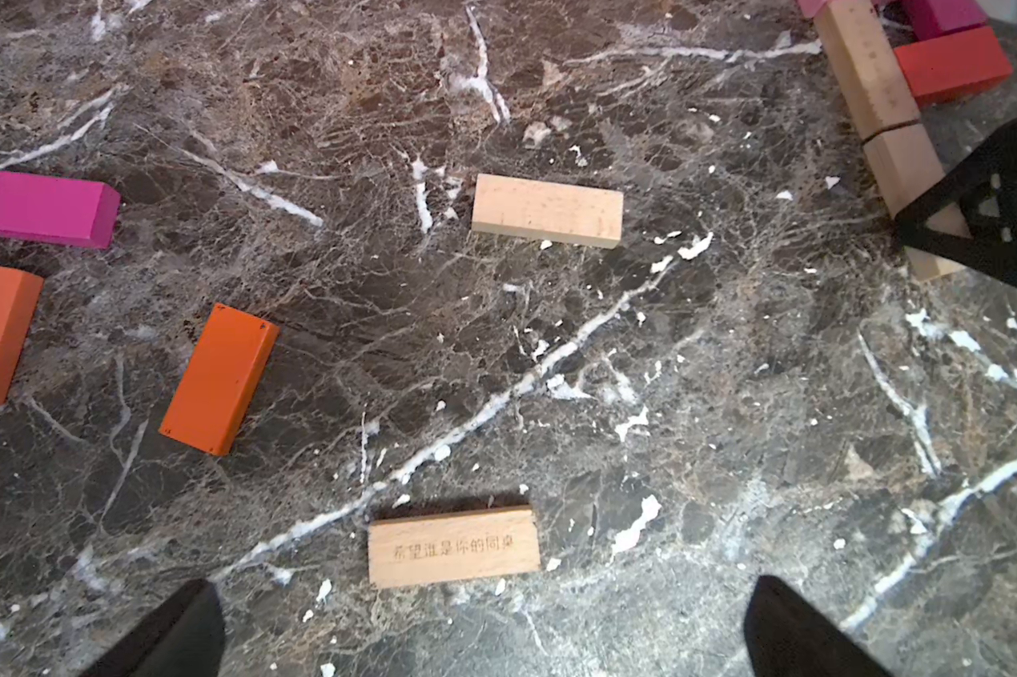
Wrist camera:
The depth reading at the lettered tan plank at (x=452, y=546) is 23.6 centimeters.
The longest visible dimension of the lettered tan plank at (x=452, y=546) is 7.4 centimeters.
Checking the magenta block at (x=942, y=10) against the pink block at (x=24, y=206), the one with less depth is the pink block.
